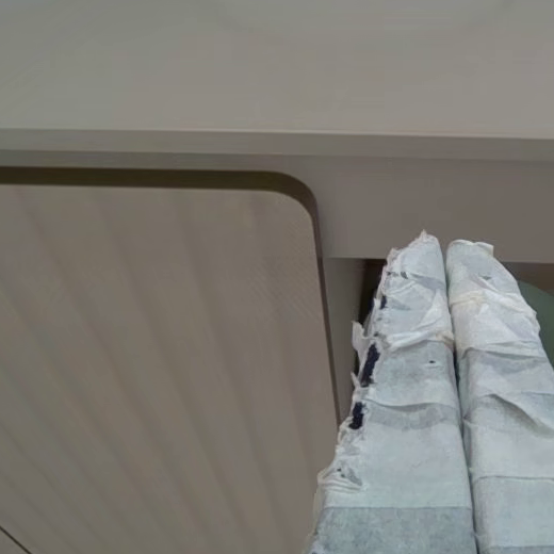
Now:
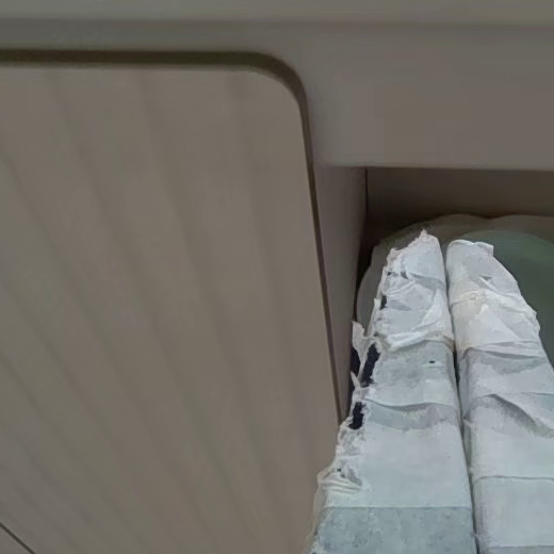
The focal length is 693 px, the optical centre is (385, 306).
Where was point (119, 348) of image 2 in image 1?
[145, 404]
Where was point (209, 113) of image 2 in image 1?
[233, 224]
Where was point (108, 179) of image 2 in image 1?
[142, 272]
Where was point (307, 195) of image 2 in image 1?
[316, 286]
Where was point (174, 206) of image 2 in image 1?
[199, 293]
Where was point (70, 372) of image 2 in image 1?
[100, 423]
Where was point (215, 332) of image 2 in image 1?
[232, 392]
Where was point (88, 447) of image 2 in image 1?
[112, 485]
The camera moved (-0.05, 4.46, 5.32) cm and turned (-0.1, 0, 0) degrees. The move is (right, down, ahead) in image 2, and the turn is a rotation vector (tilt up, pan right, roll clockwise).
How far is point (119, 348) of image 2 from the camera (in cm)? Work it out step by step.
Match in image 1: (145, 404)
Lens distortion: small
With the camera's turn undone = (145, 404) rotated by (0.1, 0, 0) degrees = (145, 403)
Parallax in y = 403 - 348 = 55 px
Pixels from centre = 403 - 306 = 97 px
Depth = (focal length * move down - pixels from centre * move ahead) / parallax = (693 * 4.46 - 97 * 5.32) / 55 = (3090.78 - 516.04) / 55 = 2574.74 / 55 = 46.8 cm
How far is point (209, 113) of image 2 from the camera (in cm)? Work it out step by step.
Match in image 1: (233, 224)
Lens distortion: small
With the camera's turn undone = (233, 224) rotated by (0.1, 0, 0) degrees = (233, 223)
Parallax in y = 223 - 113 = 110 px
Pixels from centre = 223 - 306 = -83 px
Depth = (focal length * move down - pixels from centre * move ahead) / parallax = (693 * 4.46 - (-83) * 5.32) / 110 = (3090.78 - (-441.56)) / 110 = 3532.34 / 110 = 32.1 cm
